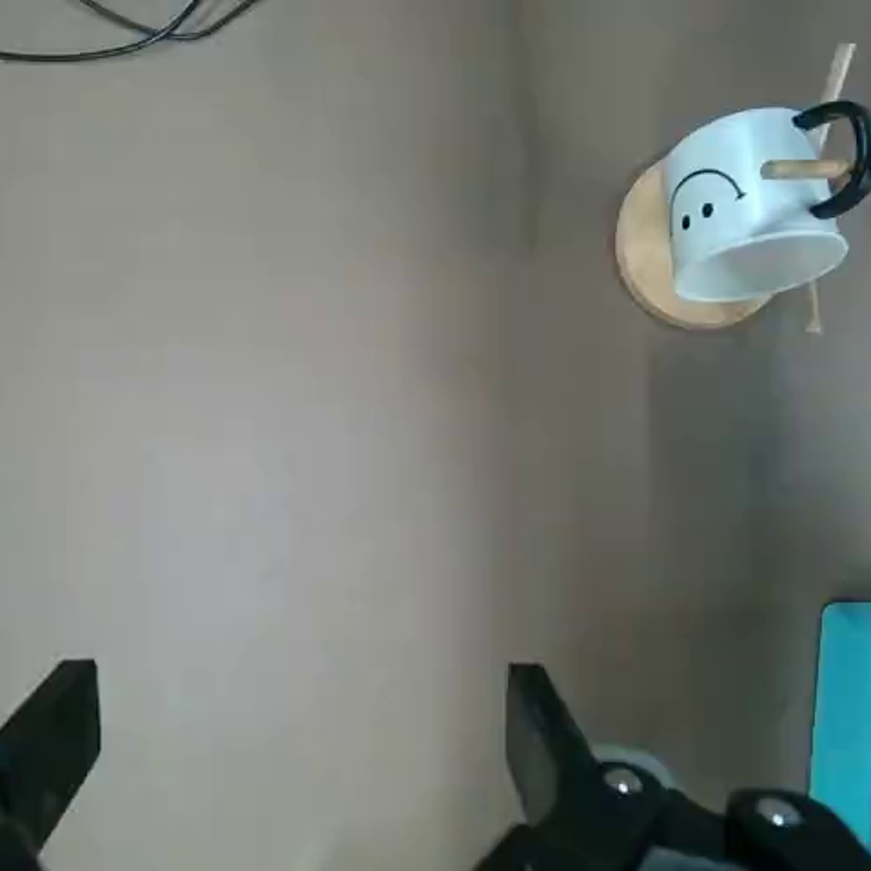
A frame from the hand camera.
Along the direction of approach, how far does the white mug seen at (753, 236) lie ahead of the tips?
It's 260 mm.

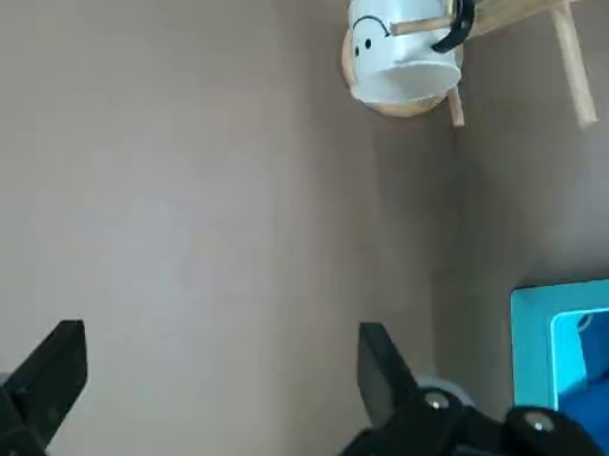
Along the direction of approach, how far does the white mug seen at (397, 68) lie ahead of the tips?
It's 245 mm.

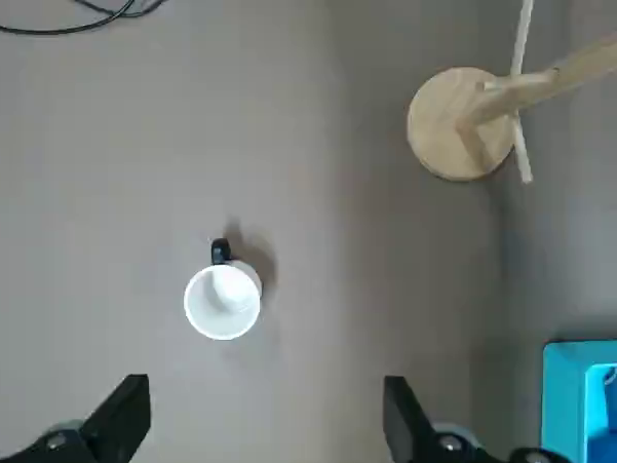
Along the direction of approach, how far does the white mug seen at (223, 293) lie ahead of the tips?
It's 421 mm.

